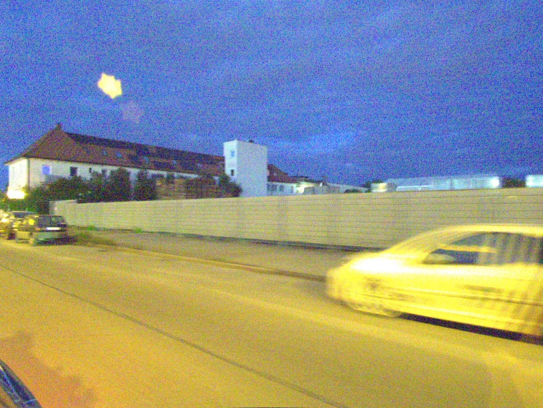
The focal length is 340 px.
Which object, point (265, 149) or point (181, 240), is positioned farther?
point (265, 149)

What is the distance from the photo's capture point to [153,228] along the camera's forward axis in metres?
20.9

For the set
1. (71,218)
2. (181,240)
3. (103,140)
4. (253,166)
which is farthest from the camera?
(253,166)

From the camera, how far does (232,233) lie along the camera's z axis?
53.8 ft

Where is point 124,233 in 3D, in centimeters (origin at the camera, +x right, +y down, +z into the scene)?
(-1016, 196, 2334)

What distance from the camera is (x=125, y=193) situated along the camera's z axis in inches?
1780

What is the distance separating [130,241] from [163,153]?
137 feet

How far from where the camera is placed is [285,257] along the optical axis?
11.3 m

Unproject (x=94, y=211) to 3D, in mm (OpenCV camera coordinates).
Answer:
(-13866, 604, 26502)

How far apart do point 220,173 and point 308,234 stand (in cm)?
5078

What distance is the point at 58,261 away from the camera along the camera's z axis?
36.3 feet

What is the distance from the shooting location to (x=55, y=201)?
39.4 m

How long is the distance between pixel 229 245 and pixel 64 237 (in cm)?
822

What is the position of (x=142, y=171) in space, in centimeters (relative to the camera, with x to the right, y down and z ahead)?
(-1846, -446, 4836)

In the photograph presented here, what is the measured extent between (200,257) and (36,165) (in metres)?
39.0

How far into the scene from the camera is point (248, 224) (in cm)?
1569

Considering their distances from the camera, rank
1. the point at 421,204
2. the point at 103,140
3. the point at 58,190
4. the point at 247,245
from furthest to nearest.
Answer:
the point at 103,140 → the point at 58,190 → the point at 247,245 → the point at 421,204

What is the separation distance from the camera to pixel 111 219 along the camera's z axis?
81.2ft

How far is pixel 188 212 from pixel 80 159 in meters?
33.0

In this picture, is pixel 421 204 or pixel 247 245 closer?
pixel 421 204

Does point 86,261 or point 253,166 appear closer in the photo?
point 86,261

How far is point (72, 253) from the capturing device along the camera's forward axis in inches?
539

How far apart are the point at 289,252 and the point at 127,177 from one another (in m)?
39.5
